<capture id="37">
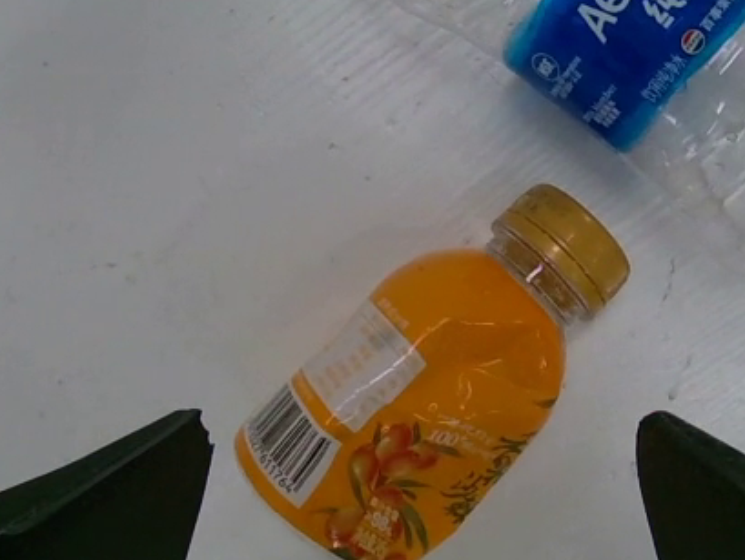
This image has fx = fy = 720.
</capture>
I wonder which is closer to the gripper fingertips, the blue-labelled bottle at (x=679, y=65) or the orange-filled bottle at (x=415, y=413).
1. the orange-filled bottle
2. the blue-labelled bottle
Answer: 1
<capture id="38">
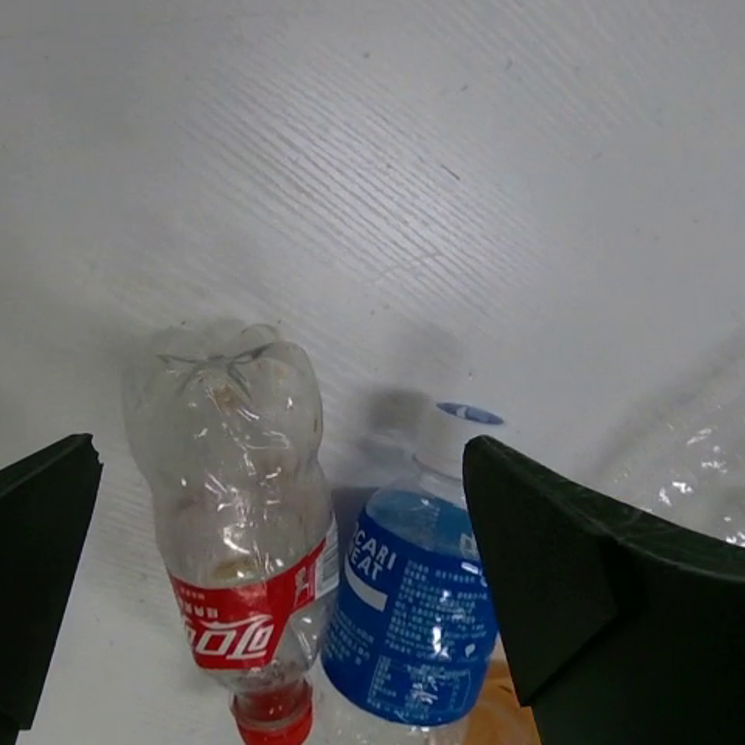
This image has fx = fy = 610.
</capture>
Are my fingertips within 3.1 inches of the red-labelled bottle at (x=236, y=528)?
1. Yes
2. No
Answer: 1
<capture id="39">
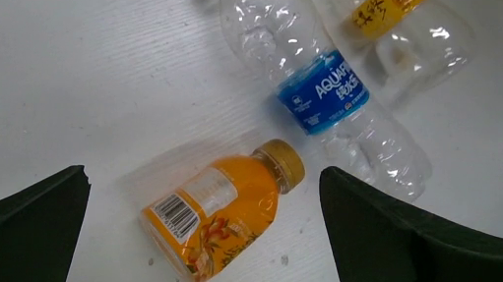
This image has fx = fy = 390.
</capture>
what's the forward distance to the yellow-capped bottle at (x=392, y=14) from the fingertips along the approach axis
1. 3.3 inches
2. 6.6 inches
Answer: 2
